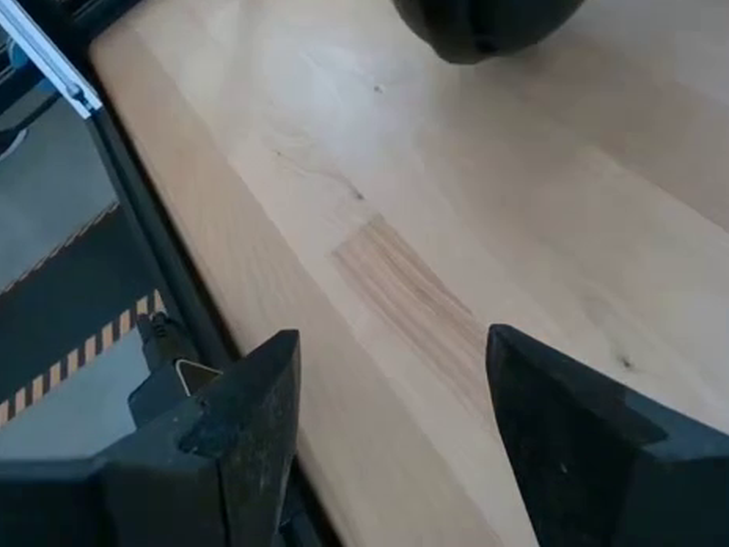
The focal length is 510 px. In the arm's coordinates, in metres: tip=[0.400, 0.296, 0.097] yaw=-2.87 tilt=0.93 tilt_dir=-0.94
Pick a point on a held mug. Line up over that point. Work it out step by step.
Held mug: at (490, 13)
Going straight down, the gripper lands at: (498, 433)
Gap right in the picture ≈ 0.030 m
Gap up in the picture ≈ 0.159 m
Picture right, in the arm's axes = (cos(yaw), sin(yaw)) = (cos(-2.87), sin(-2.87)) = (-0.963, -0.268)
Picture up, in the arm's axes = (-sin(yaw), cos(yaw)) = (0.268, -0.963)
Move = gap right · picture right + gap up · picture up = 0.030 · (-0.963, -0.268) + 0.159 · (0.268, -0.963) = (0.014, -0.161) m
Target = tip + move = (0.400, 0.296) + (0.014, -0.161) = (0.414, 0.135) m
Distance to move = √(0.014² + (-0.161)²) = 0.162 m
Lined up to begin with (within 0.02 m)? 0.162 ≥ 0.02, so no
